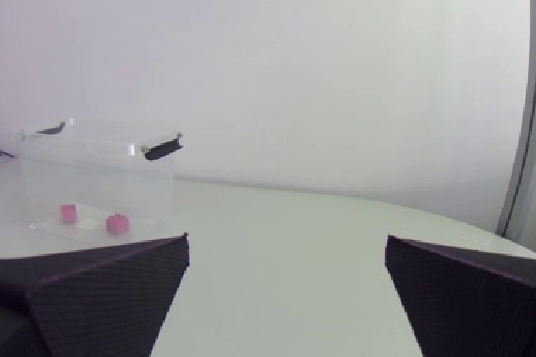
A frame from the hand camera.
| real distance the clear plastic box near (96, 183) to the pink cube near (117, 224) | 3 inches. |
